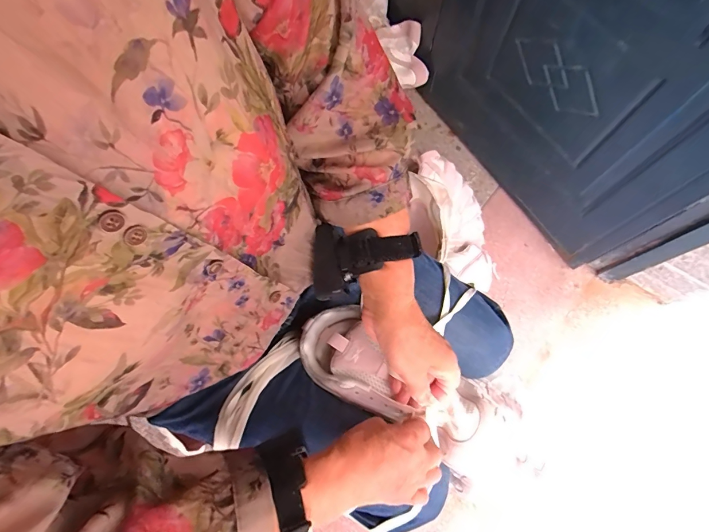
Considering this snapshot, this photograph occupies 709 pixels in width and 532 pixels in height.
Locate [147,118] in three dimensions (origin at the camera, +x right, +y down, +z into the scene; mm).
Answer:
(-97, -69, 174)

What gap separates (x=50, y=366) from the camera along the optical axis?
18.0cm

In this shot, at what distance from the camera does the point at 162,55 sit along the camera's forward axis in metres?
0.164

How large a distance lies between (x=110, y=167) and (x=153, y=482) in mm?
218

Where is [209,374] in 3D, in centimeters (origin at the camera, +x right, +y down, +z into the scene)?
(-11.5, 8.6, 29.8)

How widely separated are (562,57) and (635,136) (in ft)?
0.601

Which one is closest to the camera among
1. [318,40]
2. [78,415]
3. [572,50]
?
[78,415]

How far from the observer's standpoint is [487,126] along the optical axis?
91.0 centimetres

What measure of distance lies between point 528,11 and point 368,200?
0.604 meters

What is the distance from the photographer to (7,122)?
137 millimetres

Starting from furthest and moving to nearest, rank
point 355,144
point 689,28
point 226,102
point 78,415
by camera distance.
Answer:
point 689,28 → point 355,144 → point 78,415 → point 226,102

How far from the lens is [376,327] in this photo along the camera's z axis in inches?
12.43

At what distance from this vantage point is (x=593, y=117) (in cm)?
66.8

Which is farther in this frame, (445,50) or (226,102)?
(445,50)

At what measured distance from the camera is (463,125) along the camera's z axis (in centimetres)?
98.4

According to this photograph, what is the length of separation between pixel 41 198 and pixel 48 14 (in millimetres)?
68

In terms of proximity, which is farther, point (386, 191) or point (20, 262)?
point (386, 191)

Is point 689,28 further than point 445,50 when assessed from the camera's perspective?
No

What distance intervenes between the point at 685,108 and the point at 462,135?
1.714 feet

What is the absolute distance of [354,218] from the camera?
309mm

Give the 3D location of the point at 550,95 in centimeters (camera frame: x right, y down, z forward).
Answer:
(37.0, -32.3, 70.7)

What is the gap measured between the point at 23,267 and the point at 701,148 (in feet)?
2.614

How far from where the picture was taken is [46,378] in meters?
0.181
